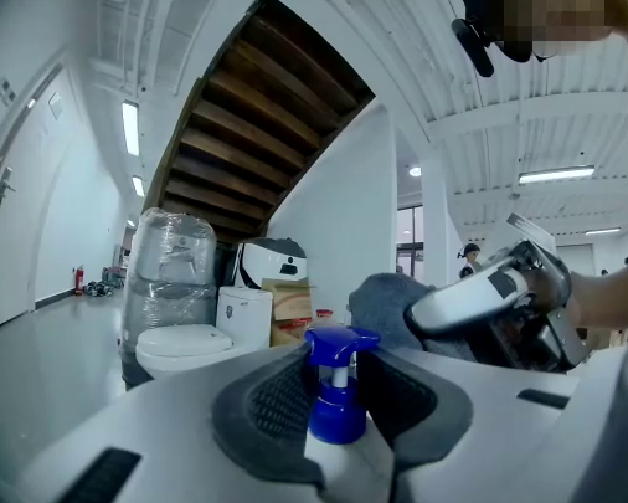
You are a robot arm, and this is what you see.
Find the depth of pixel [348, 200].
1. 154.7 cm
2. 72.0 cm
1. 154.7 cm
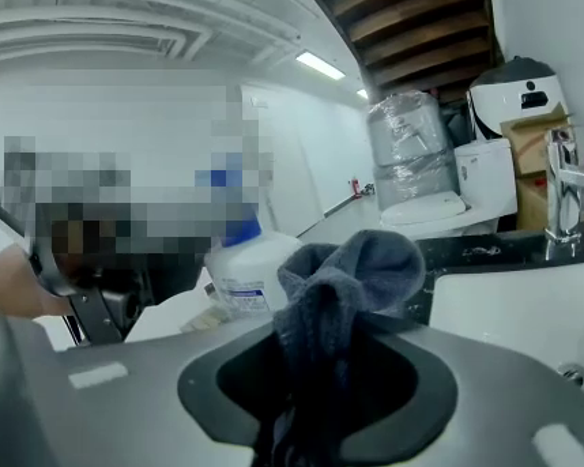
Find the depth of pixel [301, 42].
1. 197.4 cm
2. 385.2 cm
1. 197.4 cm
